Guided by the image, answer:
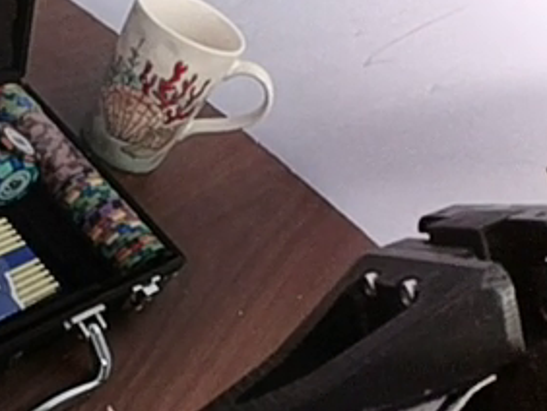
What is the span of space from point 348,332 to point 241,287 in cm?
36.1

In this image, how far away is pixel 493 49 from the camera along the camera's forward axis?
636 mm

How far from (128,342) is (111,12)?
0.520 m

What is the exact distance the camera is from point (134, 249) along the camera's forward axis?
42.6 centimetres

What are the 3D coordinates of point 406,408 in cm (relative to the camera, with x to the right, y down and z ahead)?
(2.8, 4.1, 12.9)

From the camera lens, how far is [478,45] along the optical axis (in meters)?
0.642

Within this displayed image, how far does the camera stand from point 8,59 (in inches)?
19.27

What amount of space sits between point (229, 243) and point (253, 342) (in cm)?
10.2

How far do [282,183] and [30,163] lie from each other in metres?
0.312

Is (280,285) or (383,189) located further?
(383,189)

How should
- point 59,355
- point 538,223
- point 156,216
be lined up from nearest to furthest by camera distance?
point 538,223
point 59,355
point 156,216

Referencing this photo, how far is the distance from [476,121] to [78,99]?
1.314 ft

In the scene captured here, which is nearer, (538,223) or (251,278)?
(538,223)

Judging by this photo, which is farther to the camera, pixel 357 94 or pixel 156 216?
pixel 357 94

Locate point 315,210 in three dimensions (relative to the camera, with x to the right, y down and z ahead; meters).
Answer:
(0.043, 0.005, 0.680)

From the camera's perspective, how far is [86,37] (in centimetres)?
67.1

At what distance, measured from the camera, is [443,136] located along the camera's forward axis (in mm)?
689

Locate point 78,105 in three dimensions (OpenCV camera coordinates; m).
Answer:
(-0.175, -0.095, 0.576)

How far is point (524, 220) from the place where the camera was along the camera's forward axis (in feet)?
0.475

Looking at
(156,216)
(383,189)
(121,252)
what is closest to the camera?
(121,252)

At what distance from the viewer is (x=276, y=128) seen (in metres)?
0.765

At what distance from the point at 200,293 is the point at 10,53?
0.246m

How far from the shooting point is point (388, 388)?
0.421 ft
